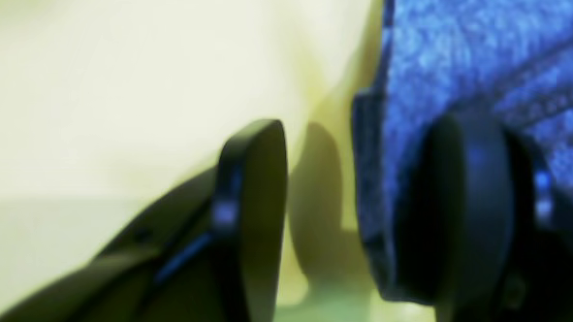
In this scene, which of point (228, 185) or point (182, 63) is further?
point (182, 63)

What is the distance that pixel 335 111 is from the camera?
15.1 centimetres

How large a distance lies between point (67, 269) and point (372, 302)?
0.282 ft

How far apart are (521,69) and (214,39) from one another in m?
0.08

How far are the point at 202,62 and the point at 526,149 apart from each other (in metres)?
0.10

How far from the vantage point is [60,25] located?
15.1 cm

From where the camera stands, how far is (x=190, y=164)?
0.502 ft

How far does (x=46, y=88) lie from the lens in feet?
0.50

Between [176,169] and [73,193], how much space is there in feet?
0.09

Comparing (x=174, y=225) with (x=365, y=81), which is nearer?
(x=174, y=225)

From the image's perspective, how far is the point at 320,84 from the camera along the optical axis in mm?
150

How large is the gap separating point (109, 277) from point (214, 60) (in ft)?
0.28

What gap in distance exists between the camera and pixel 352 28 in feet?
0.49

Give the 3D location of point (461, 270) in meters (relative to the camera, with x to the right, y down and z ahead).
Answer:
(0.029, 0.018, 0.082)

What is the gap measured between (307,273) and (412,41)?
0.240 ft

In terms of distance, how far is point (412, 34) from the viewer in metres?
0.12

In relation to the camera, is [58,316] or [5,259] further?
[5,259]

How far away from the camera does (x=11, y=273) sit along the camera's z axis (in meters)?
0.16

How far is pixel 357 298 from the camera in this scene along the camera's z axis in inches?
6.11

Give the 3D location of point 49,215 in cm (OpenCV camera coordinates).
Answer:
(-6.3, 1.5, 15.5)

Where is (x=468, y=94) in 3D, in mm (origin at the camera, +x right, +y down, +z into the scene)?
(44, -16, 123)
